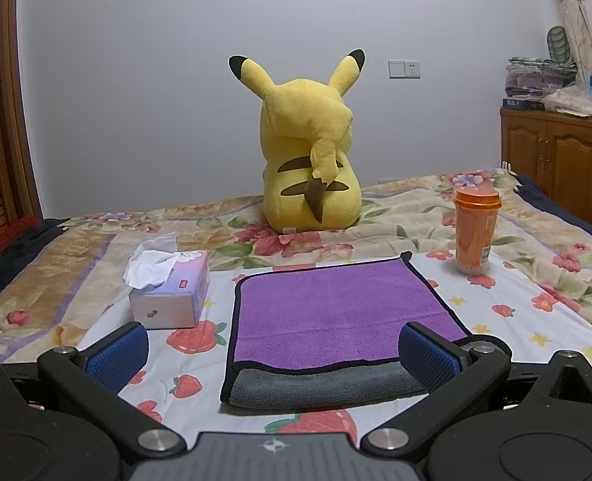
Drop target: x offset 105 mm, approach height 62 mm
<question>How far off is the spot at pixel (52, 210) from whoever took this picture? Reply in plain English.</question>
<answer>Looks like 177.6 centimetres.</answer>
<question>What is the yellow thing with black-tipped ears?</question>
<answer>A Pikachu plush toy.</answer>
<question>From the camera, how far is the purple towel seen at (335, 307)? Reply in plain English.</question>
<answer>The depth is 52.7 centimetres.</answer>
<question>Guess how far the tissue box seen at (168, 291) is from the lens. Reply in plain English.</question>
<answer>It's 48.3 centimetres away.</answer>
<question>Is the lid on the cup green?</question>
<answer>No, the cup's lid is orange.</answer>
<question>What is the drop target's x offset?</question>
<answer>The drop target's x offset is 105 mm.</answer>
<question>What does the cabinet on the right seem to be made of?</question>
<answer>It seems to be made of brown wood.</answer>
